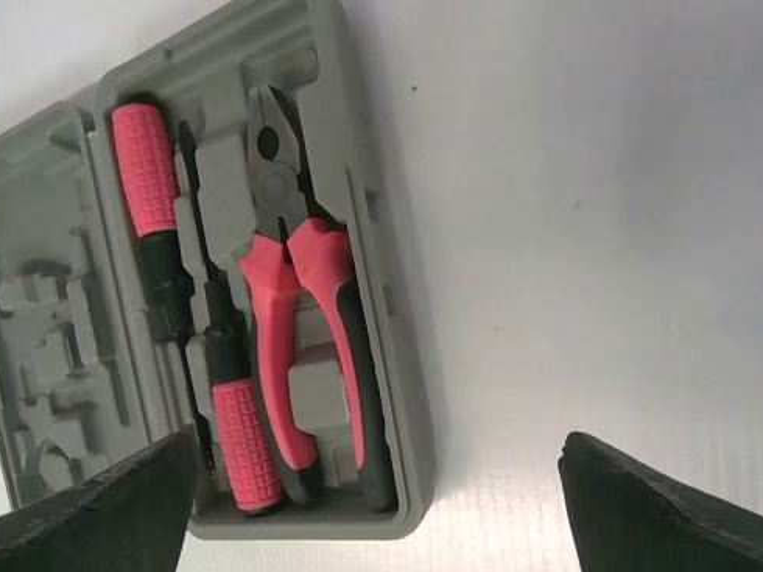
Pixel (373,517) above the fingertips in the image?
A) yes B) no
B) no
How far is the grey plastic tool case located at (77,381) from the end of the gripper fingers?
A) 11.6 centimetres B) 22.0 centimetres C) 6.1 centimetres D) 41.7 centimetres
B) 22.0 centimetres
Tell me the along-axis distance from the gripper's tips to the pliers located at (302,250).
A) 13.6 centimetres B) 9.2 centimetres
B) 9.2 centimetres
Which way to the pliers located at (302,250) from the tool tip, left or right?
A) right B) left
B) left
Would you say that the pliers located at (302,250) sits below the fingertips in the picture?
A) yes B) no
B) no
